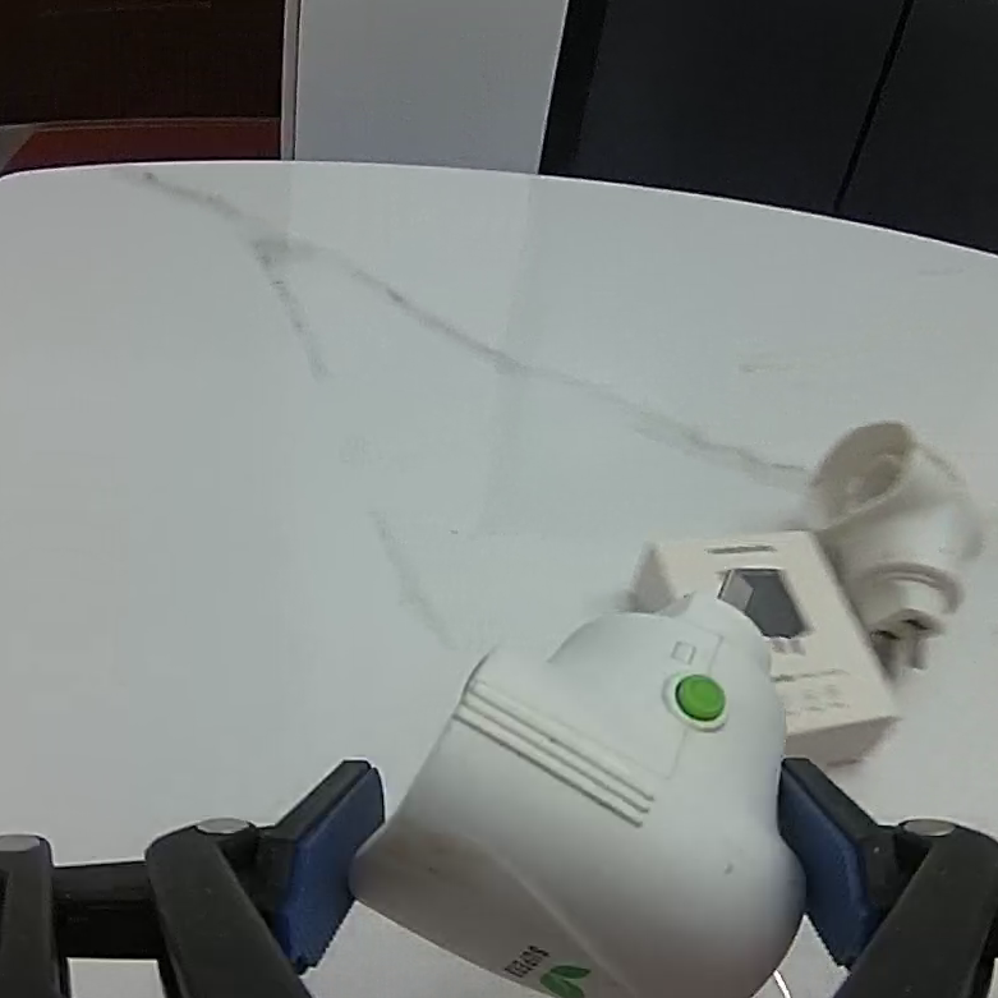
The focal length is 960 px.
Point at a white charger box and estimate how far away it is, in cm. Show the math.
Position in the image: (826, 674)
Edge pixels: (691, 540), (888, 728)
Span in pixels = sqrt((888 - 691)**2 + (728 - 540)**2) = 272 px
Actual span ~ 8.6 cm
Distance = focal length * actual span / span in pixels = 960 * 8.6 / 272 = 30.4 cm
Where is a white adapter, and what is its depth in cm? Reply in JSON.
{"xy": [584, 836], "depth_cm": 11.2}
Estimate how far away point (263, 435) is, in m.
0.34
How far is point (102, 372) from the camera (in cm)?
35.0
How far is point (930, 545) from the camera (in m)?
0.30
